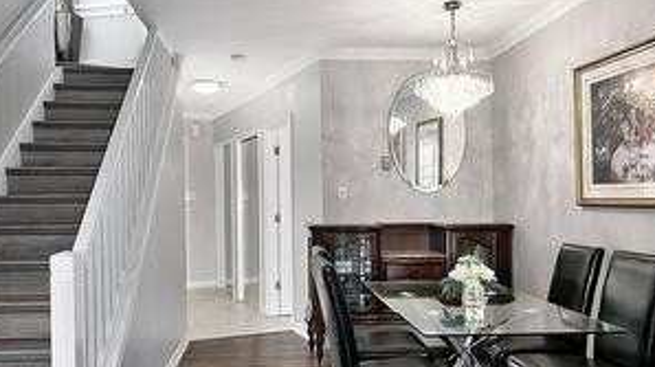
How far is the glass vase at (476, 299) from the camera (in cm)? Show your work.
Edges: (474, 281), (474, 322)
True size ≈ 19.2 cm
Size in the image = 322 - 281 = 41 px
Focal length ≈ 680 px
Depth = focal length × true size / size in the image = 680 × 19.2 / 41 = 318.4 cm
